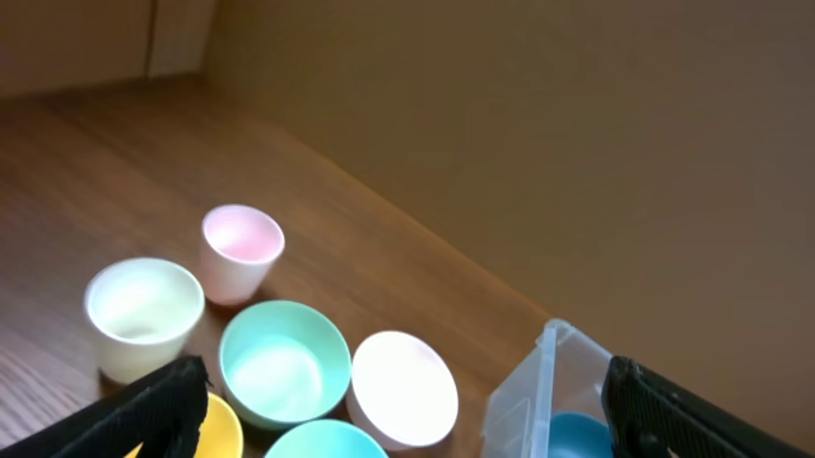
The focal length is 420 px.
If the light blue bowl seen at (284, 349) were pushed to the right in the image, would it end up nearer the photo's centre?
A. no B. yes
B.

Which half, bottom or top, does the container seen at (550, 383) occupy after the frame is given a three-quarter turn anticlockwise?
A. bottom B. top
A.

